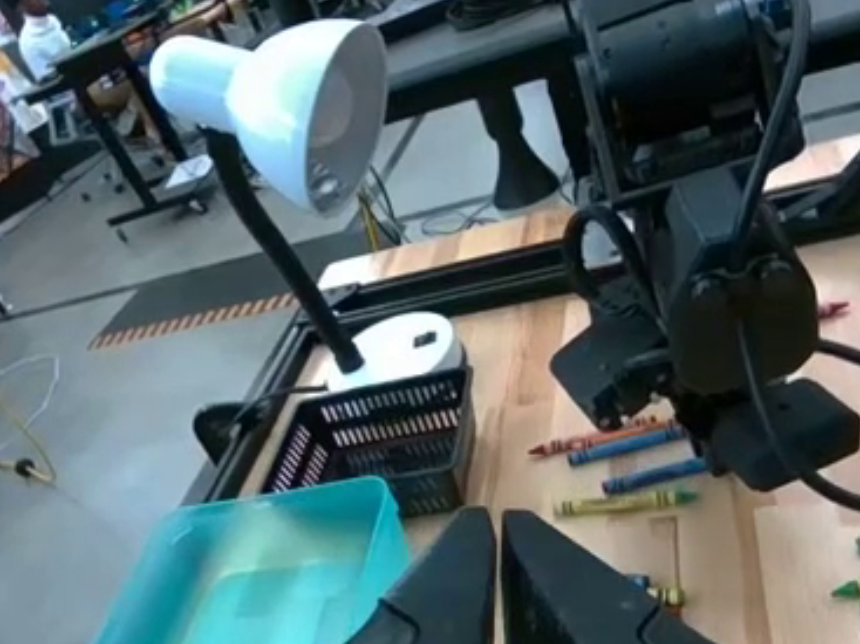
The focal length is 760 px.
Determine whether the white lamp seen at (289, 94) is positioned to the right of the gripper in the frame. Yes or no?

No.

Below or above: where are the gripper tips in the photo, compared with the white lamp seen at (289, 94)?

Below.

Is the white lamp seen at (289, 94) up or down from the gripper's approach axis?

up

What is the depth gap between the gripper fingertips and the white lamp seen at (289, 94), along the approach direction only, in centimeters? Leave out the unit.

41.5

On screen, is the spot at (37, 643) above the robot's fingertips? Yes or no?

No.

